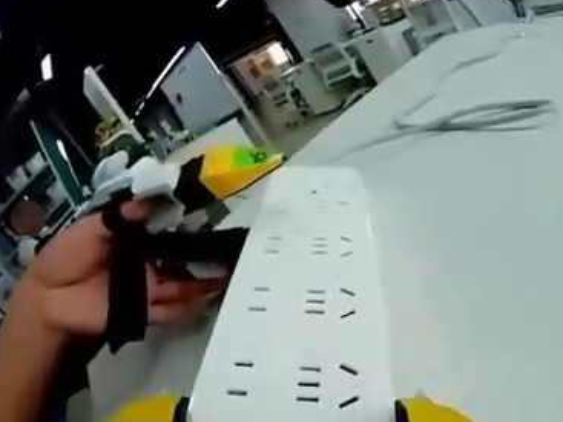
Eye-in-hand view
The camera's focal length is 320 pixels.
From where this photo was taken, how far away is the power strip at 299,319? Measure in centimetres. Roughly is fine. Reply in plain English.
Looking through the camera, the power strip at 299,319 is about 12 centimetres away.
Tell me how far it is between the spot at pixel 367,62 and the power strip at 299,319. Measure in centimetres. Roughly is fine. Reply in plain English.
The vector from the spot at pixel 367,62 to the power strip at 299,319 has a length of 368 centimetres.
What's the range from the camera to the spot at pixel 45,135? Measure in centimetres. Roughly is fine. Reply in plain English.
From where the picture was taken, the spot at pixel 45,135 is about 59 centimetres away.
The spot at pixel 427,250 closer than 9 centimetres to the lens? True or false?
False
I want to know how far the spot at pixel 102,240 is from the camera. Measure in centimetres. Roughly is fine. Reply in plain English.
The camera is separated from the spot at pixel 102,240 by 19 centimetres.
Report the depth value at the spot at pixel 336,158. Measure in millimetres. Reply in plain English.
Seen from the camera, the spot at pixel 336,158 lies at a depth of 388 millimetres.
